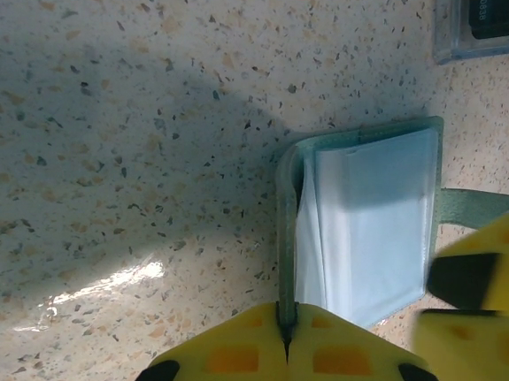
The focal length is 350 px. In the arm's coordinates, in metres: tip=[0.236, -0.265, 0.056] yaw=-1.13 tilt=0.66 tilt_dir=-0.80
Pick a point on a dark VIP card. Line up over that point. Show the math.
Dark VIP card: at (500, 11)
Going straight down, the gripper lands at: (216, 262)
Error right in the picture ≈ 0.139 m
Error up in the picture ≈ 0.099 m
Picture right, in the arm's axes = (cos(yaw), sin(yaw)) = (cos(-1.13), sin(-1.13)) = (0.427, -0.904)
Picture up, in the arm's axes = (-sin(yaw), cos(yaw)) = (0.904, 0.427)
Move = error right * picture right + error up * picture up = 0.139 * (0.427, -0.904) + 0.099 * (0.904, 0.427) = (0.149, -0.083) m
Target = tip + move = (0.236, -0.265) + (0.149, -0.083) = (0.385, -0.348) m
Length of the move = sqrt(0.149^2 + (-0.083)^2) = 0.171 m
Already lined up (within 0.02 m)? 0.171 >= 0.02, so no
